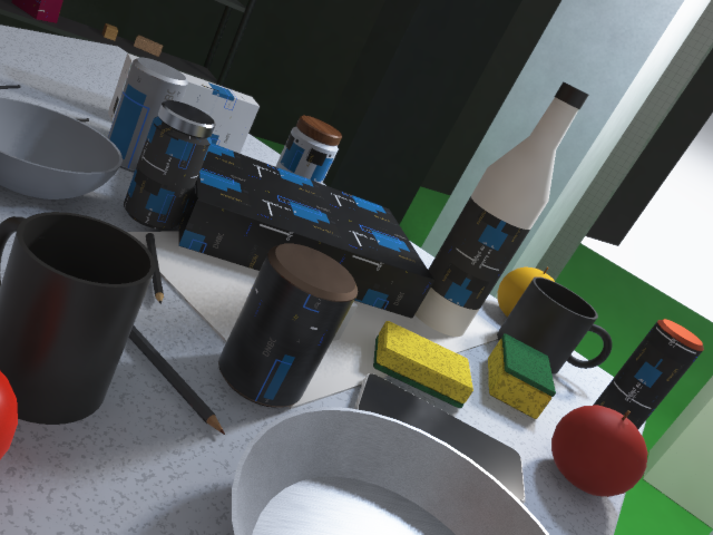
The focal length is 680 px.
<question>Depth-wise, the jar at (168,165) or pixel (495,252): which comes first?
1) pixel (495,252) 2) the jar at (168,165)</question>
<answer>2)</answer>
<question>The bowl at (39,146) vs pixel (96,241): is the first one farther from the camera?
1) Yes 2) No</question>
<answer>1)</answer>
<question>Work out how far the can at (651,371) is from the camera's viewpoint.
1) 14.1 inches 2) 29.4 inches 3) 20.4 inches</question>
<answer>2)</answer>
